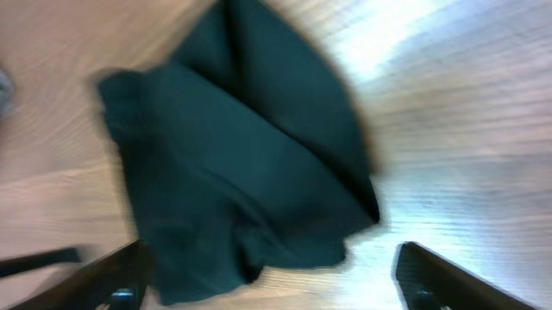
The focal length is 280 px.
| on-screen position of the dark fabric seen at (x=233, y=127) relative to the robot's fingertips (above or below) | Above |
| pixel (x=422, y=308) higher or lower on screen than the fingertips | Lower |
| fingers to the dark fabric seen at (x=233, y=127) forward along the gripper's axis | 0.127 metres |
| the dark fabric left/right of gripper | Left |
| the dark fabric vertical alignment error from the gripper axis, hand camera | 0.002 metres up |
